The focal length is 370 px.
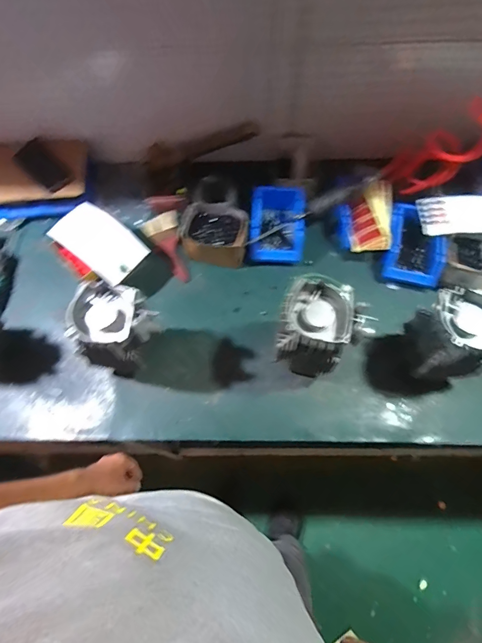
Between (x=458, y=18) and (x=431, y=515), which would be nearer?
(x=458, y=18)

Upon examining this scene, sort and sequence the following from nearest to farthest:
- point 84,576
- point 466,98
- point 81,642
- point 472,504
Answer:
point 81,642 → point 84,576 → point 466,98 → point 472,504

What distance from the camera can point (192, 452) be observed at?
1.333 m

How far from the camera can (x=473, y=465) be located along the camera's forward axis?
1.347 metres

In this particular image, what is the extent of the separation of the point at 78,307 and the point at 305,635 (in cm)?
59.9

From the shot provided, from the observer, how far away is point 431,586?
50.50 inches

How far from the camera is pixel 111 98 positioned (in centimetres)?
103.5

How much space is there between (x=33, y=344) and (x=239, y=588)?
0.820 m

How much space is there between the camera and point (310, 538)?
4.378 feet

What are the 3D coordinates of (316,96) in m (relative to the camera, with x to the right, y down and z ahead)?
(0.180, -0.537, 0.894)

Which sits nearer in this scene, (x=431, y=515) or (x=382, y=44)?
(x=382, y=44)

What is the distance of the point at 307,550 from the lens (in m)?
1.315

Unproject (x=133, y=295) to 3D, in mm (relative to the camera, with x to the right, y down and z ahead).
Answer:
(-195, -46, 678)

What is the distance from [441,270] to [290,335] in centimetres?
41.4

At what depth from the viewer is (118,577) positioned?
21.6 centimetres

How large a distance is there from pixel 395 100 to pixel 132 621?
1.088 metres

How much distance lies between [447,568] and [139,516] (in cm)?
152.7

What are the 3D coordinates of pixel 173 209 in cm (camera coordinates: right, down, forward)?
(-17.3, -29.0, 96.6)

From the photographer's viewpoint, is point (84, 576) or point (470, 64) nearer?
point (84, 576)

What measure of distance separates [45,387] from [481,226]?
103.1 cm

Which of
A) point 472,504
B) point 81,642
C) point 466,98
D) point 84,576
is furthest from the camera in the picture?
point 472,504

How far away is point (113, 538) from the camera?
0.795 feet

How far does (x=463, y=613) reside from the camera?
1.224 metres
